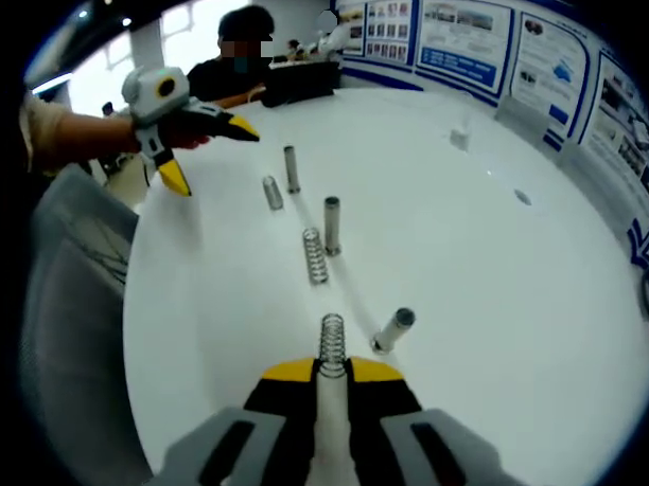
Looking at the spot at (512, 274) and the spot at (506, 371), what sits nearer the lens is the spot at (506, 371).
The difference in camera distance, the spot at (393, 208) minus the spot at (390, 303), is seven centimetres.
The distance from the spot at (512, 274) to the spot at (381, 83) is three hundred fifty-six centimetres.
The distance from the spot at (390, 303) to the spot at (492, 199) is twenty-five centimetres.
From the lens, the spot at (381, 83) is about two hundred sixty-six centimetres away.
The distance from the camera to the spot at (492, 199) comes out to twenty-six centimetres.
